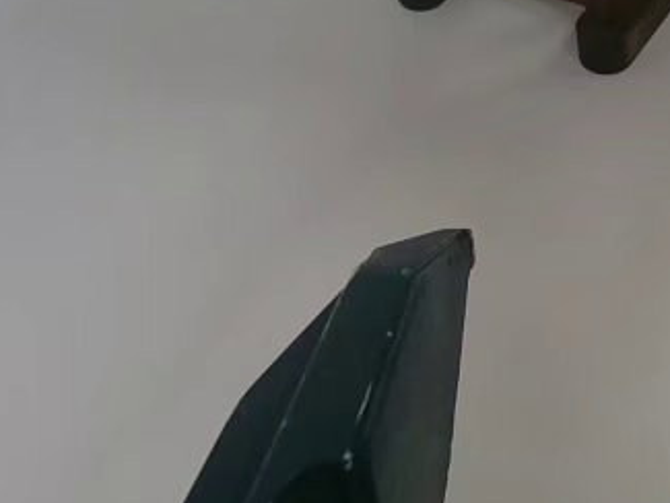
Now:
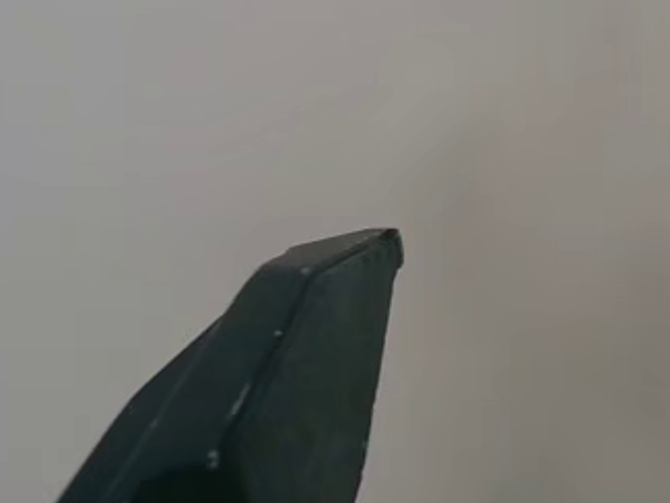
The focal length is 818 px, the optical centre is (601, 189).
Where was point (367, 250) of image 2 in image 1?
on the gripper
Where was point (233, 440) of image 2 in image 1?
on the gripper
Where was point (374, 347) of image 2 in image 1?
on the gripper
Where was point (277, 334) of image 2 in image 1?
on the gripper
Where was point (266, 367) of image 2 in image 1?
on the gripper
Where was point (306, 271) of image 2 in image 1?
on the gripper
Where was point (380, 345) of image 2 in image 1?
on the gripper
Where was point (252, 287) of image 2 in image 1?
on the gripper
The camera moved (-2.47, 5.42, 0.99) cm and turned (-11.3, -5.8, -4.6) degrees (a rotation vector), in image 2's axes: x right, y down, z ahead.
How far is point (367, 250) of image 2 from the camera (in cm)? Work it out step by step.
In image 1: it moves with the camera, so can't triangulate
Estimated depth ≈ 8.9 cm
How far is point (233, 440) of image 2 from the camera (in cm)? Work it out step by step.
In image 1: it moves with the camera, so can't triangulate
Estimated depth ≈ 5.9 cm
